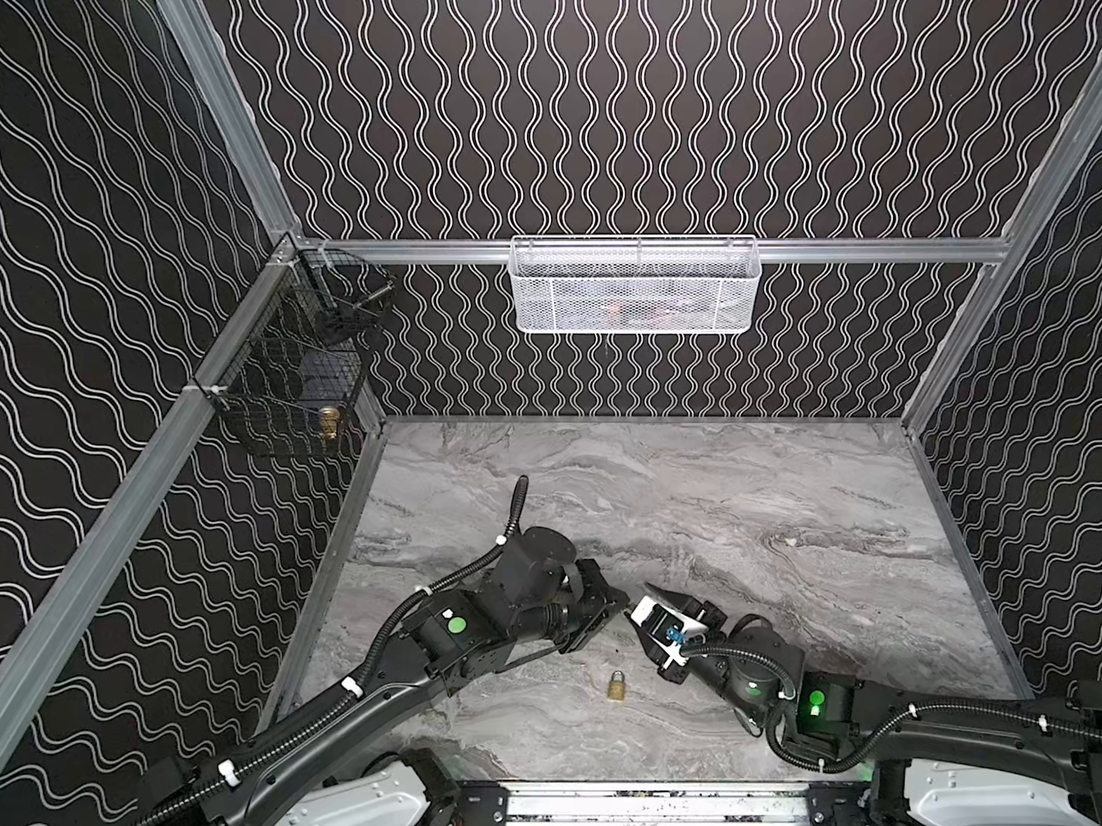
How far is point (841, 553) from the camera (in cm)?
102.1
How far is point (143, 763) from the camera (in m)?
0.652
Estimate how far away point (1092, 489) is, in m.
0.778
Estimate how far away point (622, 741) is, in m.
0.821
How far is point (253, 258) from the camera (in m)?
0.867
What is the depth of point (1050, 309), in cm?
87.6
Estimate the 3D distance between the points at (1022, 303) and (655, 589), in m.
0.794
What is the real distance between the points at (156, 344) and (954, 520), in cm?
132.0
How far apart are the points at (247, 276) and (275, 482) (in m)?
0.316
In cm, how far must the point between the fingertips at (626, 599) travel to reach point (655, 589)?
4.7
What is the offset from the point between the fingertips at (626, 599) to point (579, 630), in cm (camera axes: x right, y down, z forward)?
-5.5, 1.7, -8.5
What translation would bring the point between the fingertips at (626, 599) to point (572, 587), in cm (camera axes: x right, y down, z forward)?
-6.3, -3.1, -8.3
